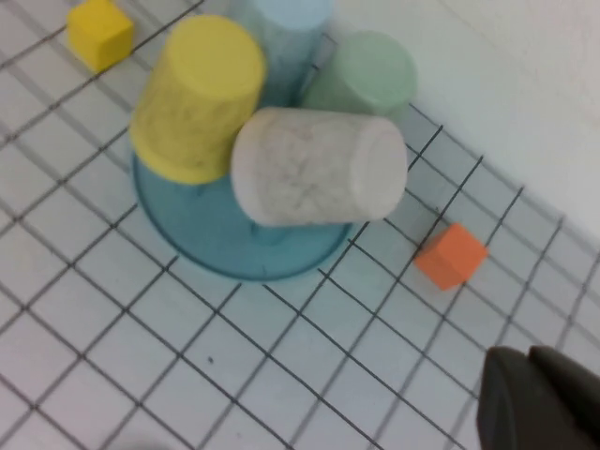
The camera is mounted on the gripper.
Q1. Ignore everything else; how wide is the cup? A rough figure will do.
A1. Best guess: 68 mm.

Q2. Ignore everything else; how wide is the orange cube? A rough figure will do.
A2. Best guess: 52 mm.

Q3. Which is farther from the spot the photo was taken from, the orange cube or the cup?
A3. The orange cube is farther.

